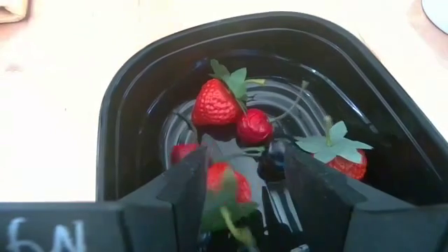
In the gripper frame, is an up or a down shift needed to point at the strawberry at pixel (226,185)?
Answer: down
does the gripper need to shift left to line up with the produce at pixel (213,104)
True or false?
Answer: true
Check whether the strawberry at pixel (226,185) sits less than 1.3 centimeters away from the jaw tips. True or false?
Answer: false
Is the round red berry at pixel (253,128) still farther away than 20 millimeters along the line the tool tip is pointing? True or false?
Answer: true
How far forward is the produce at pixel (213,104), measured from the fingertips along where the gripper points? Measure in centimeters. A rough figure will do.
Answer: around 4 centimeters
